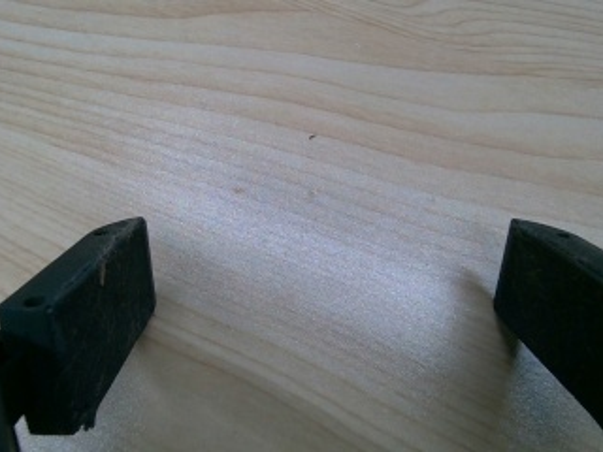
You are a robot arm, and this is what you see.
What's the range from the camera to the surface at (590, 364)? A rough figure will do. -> 68 mm
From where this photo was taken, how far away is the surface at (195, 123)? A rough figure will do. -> 124 mm
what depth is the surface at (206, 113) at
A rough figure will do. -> 126 mm
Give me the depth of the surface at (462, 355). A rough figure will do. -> 96 mm
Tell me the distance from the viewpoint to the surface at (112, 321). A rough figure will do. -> 71 mm
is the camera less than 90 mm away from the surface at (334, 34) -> no
